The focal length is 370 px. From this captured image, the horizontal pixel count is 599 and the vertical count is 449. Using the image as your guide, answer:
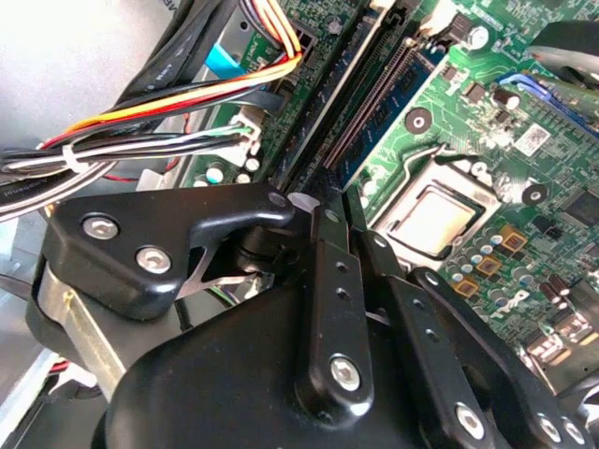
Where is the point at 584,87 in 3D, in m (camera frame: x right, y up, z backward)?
(0.095, 0.044, -0.121)

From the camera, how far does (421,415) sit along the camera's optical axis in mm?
70

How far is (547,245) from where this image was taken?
0.202 m

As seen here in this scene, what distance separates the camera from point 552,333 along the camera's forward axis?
23.5 cm

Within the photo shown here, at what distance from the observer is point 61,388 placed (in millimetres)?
174

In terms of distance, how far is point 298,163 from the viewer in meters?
0.169

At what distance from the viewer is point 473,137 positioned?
0.170 metres

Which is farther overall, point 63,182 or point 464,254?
point 464,254

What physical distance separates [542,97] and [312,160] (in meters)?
0.097

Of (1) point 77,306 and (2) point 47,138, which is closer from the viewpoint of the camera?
(1) point 77,306

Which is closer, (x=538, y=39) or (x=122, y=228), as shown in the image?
(x=122, y=228)

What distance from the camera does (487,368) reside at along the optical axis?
95mm

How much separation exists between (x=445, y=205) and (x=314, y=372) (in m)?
0.143

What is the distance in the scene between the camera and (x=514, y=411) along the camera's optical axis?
0.272 ft

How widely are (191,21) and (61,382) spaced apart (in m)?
0.171

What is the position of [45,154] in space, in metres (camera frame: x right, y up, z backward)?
(-0.079, 0.021, -0.114)

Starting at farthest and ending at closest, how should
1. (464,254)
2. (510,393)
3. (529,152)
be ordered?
1. (464,254)
2. (529,152)
3. (510,393)

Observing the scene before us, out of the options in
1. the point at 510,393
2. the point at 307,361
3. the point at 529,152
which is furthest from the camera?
the point at 529,152

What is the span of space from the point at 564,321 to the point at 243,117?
228 mm

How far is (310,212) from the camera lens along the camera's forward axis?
0.133 meters

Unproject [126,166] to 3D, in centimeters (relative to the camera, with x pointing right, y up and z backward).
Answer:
(-9.0, 2.9, -19.3)

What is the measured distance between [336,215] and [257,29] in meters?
0.065

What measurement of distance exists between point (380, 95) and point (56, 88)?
152 mm
